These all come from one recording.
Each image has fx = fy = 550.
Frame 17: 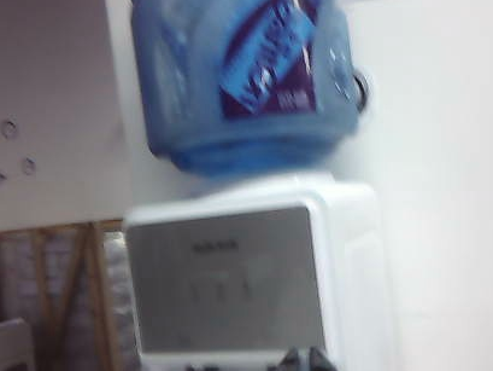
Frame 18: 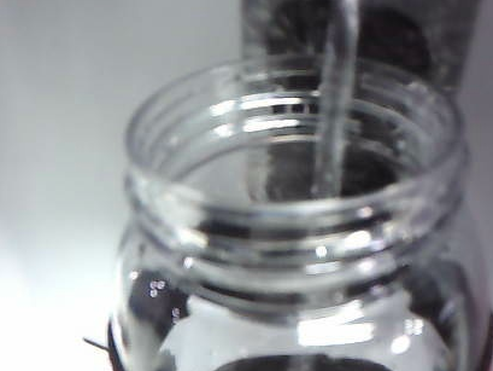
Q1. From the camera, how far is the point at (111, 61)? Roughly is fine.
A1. About 6 inches.

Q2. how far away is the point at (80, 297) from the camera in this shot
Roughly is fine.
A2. About 9 inches.

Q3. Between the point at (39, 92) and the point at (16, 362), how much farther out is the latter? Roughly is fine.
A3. About 3 inches.

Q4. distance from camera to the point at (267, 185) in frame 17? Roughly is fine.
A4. About 25 inches.

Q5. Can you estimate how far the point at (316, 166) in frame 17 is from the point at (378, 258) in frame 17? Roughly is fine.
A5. About 6 inches.

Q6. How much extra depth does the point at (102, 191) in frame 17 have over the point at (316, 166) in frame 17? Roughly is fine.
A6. About 103 inches.

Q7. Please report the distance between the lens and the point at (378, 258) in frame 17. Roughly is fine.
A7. About 29 inches.

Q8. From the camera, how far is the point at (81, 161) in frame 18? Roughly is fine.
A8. About 7 inches.

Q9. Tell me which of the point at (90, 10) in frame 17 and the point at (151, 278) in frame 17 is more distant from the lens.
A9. The point at (90, 10) in frame 17.

